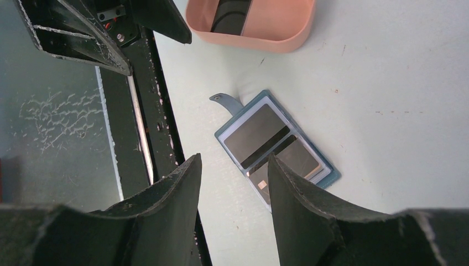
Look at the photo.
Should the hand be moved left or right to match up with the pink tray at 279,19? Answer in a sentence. The lateral correction needed for the pink tray at 279,19 is to the right.
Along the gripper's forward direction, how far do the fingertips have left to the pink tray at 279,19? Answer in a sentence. The gripper's remaining advance to be level with the pink tray at 279,19 is 27.4 cm.
